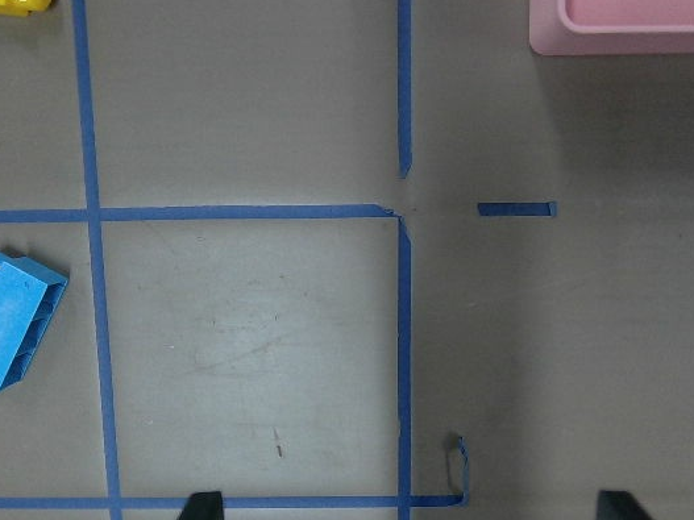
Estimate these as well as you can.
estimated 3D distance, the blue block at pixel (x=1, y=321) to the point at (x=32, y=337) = 0.03 m
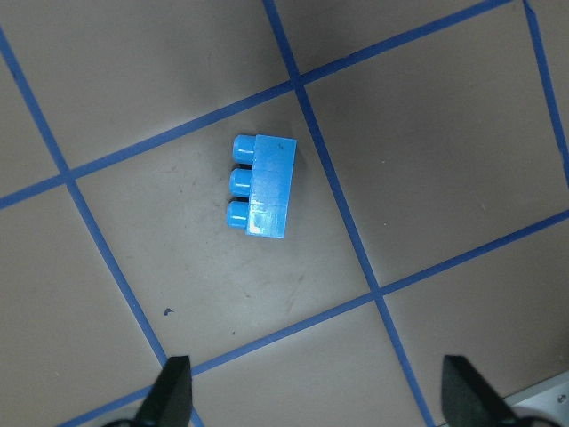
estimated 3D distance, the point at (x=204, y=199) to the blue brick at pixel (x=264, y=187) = 0.07 m
